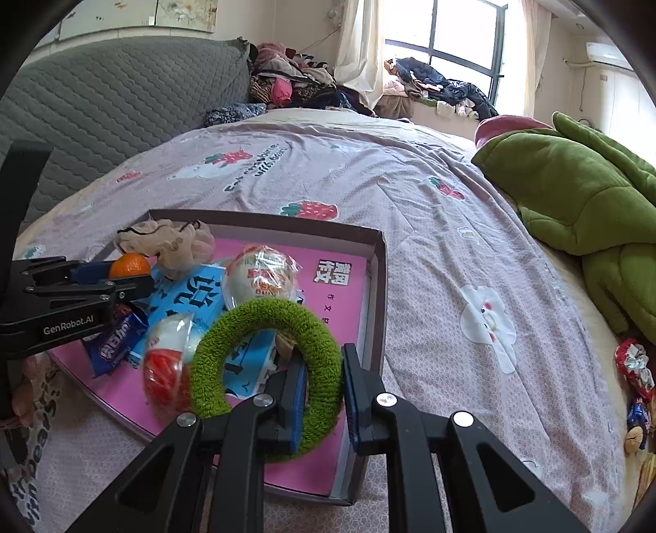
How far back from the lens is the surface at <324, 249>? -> 25.1 centimeters
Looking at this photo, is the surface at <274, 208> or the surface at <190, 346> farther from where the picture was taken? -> The surface at <274, 208>
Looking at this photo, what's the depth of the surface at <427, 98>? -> 186.0 centimeters
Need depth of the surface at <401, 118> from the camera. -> 200.2 centimeters
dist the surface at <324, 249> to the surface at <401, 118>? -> 250.6 centimeters
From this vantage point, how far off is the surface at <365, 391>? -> 8.5 centimeters
